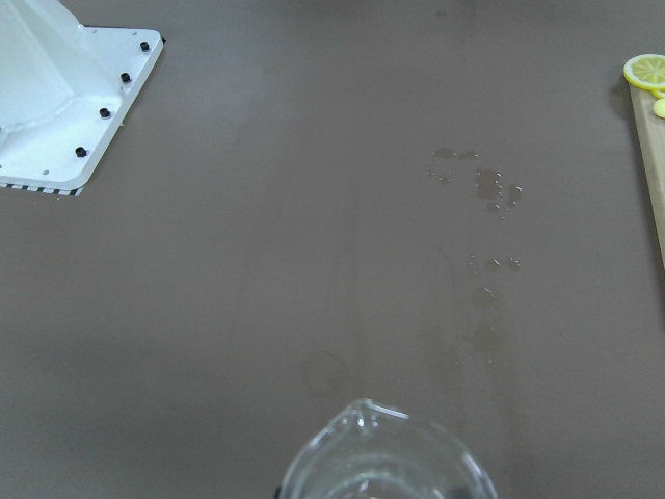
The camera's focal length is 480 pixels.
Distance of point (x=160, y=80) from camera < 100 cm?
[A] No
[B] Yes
B

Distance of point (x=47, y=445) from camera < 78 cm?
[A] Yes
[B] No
A

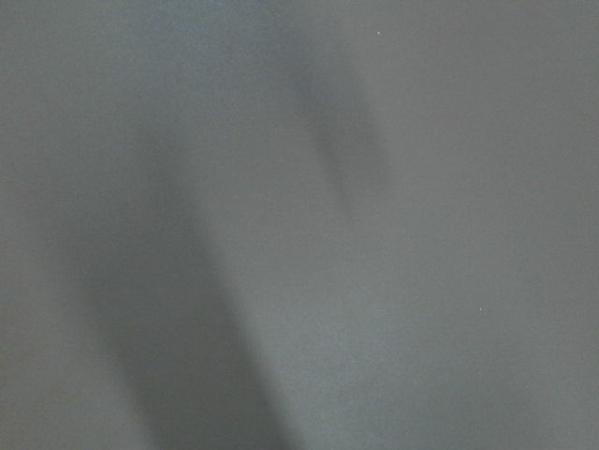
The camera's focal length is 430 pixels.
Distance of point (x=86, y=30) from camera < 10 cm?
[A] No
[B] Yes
A

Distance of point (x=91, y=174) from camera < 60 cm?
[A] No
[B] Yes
B

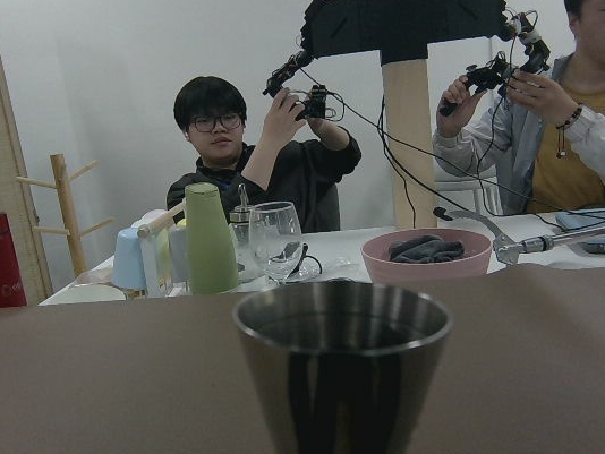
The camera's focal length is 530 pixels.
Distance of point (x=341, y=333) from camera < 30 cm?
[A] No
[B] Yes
B

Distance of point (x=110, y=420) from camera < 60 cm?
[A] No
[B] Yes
B

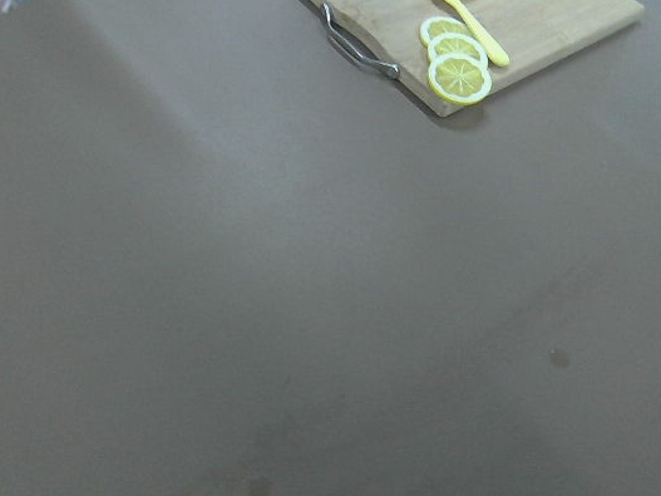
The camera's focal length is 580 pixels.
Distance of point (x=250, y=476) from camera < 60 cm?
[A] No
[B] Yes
B

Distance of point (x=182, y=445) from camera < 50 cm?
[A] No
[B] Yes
B

